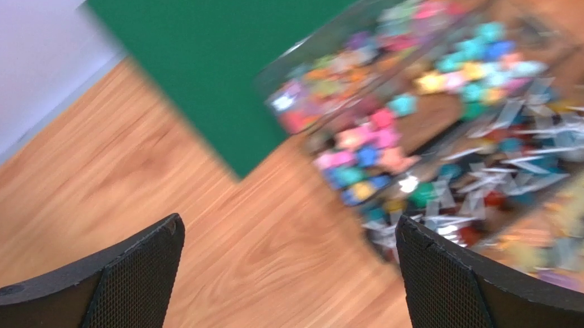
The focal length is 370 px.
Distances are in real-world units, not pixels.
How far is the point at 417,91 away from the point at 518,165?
0.384 ft

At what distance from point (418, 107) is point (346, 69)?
85mm

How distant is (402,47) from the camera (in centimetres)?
38.7

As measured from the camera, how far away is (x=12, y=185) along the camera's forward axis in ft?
1.53

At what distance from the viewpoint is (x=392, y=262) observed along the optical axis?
0.33 meters

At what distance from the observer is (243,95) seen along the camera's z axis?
1.395 ft

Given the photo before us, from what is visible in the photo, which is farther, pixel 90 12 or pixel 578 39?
pixel 90 12

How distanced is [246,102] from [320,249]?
185 millimetres

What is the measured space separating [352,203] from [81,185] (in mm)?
330

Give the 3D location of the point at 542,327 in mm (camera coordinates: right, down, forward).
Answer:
(43, 28, 61)

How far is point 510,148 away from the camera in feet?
1.10

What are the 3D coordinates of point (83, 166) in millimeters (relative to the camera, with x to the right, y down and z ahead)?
(-260, 3, 451)

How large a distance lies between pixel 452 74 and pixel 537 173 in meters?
0.12

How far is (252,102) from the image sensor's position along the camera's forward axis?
41.9 centimetres

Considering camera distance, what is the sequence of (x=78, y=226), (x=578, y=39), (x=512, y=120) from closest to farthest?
(x=512, y=120), (x=578, y=39), (x=78, y=226)

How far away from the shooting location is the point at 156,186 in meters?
0.42

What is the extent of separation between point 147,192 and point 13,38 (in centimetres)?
24.5

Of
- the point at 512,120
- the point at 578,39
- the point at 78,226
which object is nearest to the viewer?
the point at 512,120

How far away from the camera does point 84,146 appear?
1.512 feet

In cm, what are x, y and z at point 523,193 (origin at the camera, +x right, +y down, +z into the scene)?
(20.7, 2.7, 32.3)

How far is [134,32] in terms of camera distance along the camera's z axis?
43.8cm

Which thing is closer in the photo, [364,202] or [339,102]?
[364,202]

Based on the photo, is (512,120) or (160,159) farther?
(160,159)
